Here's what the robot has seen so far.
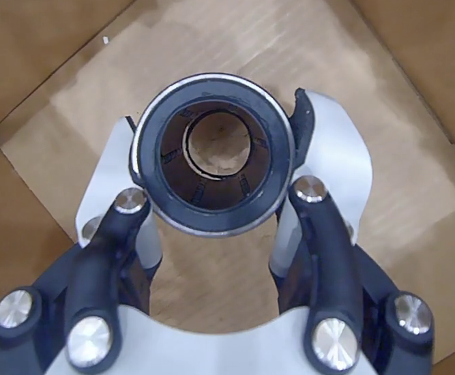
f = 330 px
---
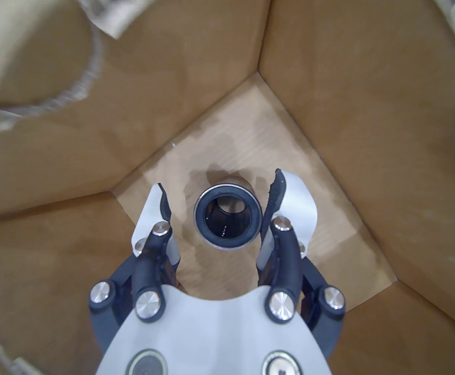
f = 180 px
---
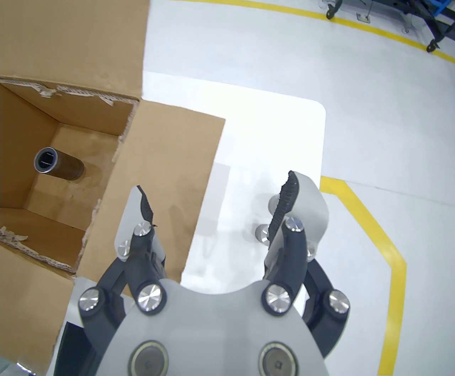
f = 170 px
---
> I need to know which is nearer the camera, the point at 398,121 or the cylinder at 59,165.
the cylinder at 59,165
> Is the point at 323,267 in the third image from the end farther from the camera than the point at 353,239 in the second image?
no
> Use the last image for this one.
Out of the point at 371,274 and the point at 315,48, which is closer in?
the point at 371,274
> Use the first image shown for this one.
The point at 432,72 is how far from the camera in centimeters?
13.8 centimetres
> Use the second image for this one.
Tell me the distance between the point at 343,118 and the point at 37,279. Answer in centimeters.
22.4 centimetres
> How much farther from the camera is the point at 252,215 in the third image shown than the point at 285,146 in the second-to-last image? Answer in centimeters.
16.2 centimetres
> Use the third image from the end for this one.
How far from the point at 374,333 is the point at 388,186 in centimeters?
12.6 centimetres
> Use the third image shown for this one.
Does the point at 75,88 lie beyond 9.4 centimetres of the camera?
yes
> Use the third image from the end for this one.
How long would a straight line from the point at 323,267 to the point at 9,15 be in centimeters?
13.3 centimetres
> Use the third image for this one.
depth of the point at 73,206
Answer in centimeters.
34.9 centimetres
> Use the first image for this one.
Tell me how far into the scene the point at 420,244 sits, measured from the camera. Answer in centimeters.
19.5 centimetres
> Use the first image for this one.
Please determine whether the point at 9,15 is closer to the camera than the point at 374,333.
no
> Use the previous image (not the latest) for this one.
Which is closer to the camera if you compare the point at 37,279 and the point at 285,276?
the point at 285,276
